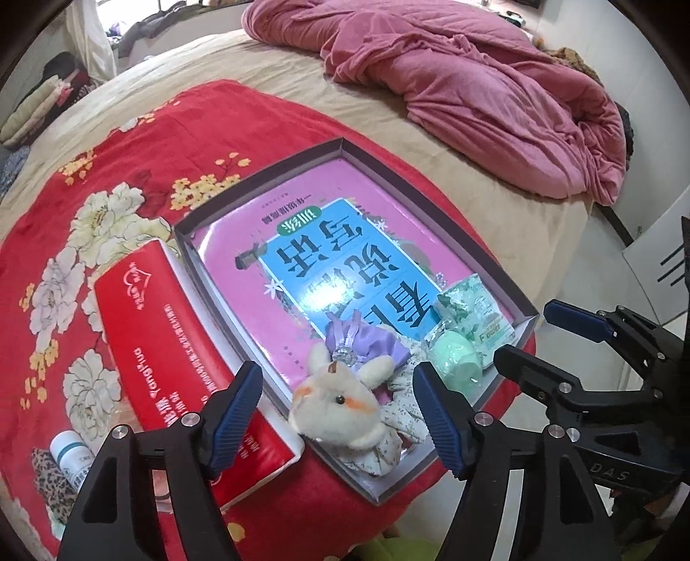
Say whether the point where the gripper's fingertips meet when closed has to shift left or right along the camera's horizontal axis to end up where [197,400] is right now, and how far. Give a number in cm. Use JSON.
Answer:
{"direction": "left", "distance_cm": 7.6}

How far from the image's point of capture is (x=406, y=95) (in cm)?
36.9

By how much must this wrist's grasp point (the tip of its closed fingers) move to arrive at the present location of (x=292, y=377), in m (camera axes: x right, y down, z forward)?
(-0.038, 0.031, 0.074)

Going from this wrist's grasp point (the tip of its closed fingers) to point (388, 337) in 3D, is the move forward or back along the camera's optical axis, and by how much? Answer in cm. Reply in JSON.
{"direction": "forward", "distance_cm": 5.5}

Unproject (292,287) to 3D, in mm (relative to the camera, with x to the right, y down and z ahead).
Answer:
(-43, -7, 235)

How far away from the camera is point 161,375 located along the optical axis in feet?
0.394

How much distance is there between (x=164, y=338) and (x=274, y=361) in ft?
0.320

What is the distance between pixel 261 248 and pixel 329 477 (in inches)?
8.39

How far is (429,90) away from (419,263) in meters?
0.305

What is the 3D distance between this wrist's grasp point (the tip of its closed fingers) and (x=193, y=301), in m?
0.101

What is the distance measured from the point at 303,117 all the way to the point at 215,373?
398mm

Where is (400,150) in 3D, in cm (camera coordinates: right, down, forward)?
(8.6, -20.8, 33.7)

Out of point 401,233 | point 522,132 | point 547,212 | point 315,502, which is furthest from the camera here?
point 547,212

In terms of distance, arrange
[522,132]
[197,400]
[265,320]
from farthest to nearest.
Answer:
[522,132] > [265,320] > [197,400]

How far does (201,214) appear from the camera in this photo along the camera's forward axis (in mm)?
240

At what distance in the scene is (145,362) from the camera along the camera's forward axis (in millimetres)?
121

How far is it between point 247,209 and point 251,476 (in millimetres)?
247

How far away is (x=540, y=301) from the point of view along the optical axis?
0.902 feet

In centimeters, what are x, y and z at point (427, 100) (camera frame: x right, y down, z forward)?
(14.0, -31.4, 32.9)

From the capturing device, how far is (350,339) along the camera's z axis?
0.597 ft

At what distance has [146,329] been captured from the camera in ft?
0.424

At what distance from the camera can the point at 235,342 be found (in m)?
0.191

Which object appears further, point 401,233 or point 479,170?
point 479,170

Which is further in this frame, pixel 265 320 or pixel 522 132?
pixel 522 132

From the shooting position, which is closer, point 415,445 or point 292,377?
point 415,445

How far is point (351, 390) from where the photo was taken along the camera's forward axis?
14.7cm

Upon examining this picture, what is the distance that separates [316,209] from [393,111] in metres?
0.306
